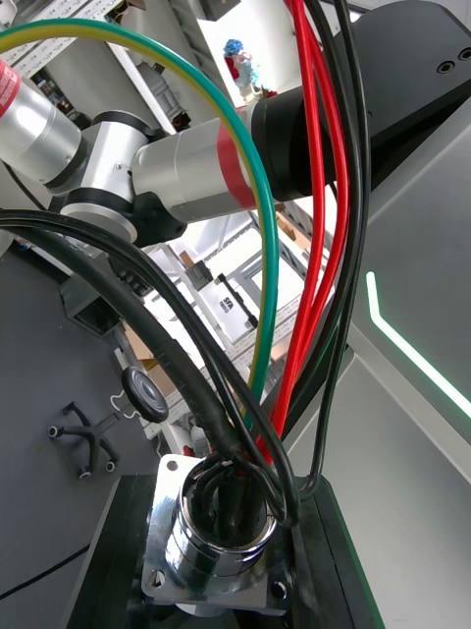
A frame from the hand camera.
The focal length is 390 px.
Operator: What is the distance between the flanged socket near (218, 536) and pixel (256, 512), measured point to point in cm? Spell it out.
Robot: one centimetre
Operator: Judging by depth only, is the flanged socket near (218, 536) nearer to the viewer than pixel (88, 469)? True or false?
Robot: true
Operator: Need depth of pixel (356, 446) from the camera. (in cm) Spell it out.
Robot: seventeen centimetres
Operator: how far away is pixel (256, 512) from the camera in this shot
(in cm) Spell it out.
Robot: nine centimetres
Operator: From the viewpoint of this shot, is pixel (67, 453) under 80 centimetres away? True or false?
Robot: false
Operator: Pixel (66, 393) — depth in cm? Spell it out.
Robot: two hundred thirteen centimetres
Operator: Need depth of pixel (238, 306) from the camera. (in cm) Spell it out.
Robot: three hundred eighty centimetres
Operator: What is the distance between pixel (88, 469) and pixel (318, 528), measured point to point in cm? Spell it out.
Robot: two hundred thirty centimetres
